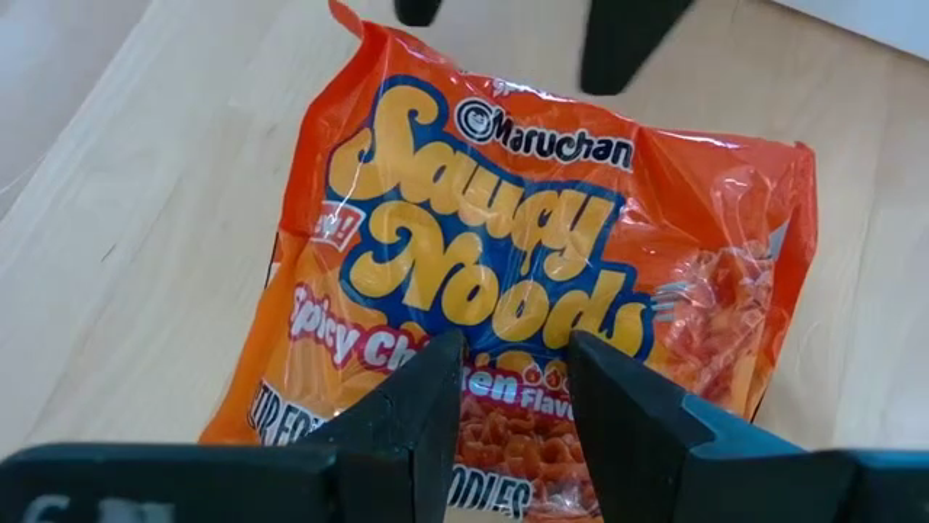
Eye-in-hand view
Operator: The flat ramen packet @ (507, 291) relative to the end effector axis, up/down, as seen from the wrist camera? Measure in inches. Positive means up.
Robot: 0.6
